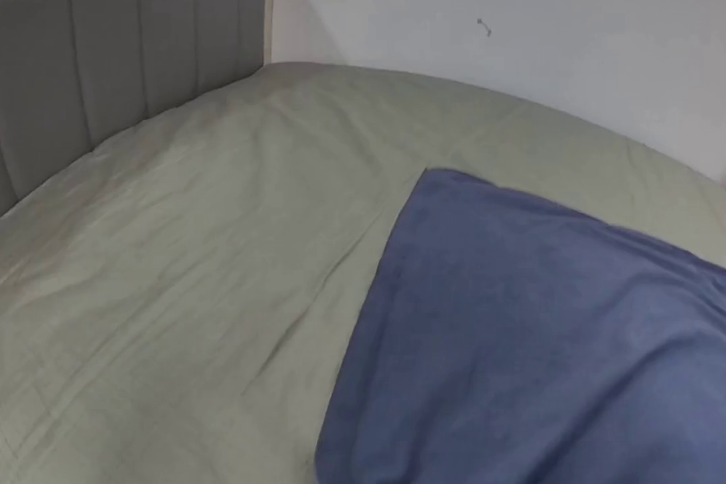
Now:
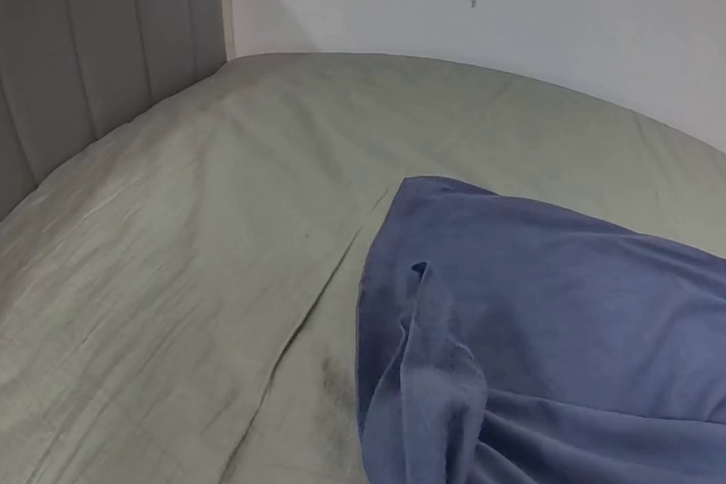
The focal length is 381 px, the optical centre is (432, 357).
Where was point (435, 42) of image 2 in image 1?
[452, 64]
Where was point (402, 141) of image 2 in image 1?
[423, 143]
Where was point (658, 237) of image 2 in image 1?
[628, 229]
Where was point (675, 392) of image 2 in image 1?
[631, 329]
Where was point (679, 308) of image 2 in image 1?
[640, 277]
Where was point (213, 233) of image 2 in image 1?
[273, 190]
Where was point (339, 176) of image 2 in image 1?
[373, 162]
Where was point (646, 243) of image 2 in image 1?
[617, 231]
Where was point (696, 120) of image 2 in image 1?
[685, 147]
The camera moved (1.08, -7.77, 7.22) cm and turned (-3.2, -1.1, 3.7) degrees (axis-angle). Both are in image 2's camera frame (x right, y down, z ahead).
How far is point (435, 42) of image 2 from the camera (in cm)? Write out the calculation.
Match in image 1: (452, 64)
Lens distortion: too large to triangulate
Depth by eye ≈ 69.7 cm
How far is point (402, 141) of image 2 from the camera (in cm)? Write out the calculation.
Match in image 1: (423, 143)
Lens distortion: too large to triangulate
Depth by eye ≈ 38.9 cm
